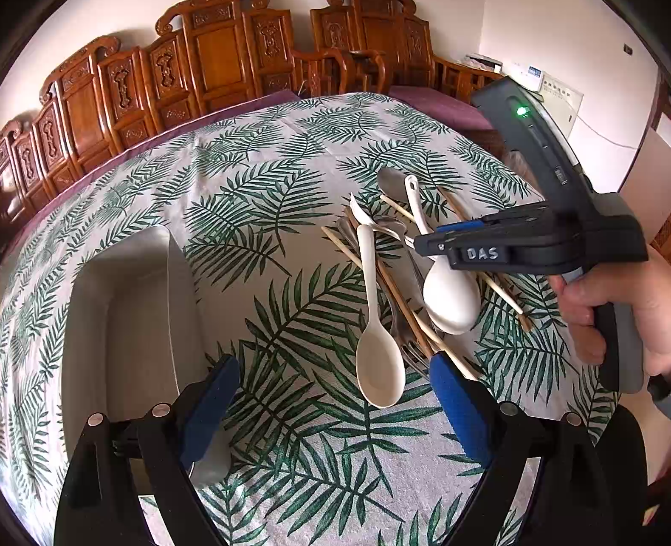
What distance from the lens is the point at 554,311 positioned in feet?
0.640

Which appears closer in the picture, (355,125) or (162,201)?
(162,201)

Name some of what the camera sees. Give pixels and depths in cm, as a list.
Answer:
- white ceramic spoon (449, 302): 17.0 cm
- cream spoon (377, 370): 16.4 cm
- grey rectangular tray (135, 314): 19.4 cm

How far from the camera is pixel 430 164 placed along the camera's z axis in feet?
1.140

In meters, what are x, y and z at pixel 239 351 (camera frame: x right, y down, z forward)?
(-0.072, 0.058, 0.180)

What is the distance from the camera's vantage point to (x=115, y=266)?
0.191 meters

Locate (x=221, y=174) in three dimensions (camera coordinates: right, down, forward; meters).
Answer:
(-0.163, -0.143, 0.334)

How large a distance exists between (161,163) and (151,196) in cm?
13.2

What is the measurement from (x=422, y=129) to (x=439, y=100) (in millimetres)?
743

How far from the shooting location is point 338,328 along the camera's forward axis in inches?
7.60

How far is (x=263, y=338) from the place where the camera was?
0.188 m

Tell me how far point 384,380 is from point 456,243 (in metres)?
0.098

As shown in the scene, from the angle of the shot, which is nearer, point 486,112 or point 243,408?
point 486,112

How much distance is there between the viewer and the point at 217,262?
234 millimetres

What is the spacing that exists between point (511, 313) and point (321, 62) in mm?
933

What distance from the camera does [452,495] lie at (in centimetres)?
11.2

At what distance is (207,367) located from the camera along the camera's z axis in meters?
0.170

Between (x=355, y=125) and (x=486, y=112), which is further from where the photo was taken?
(x=355, y=125)
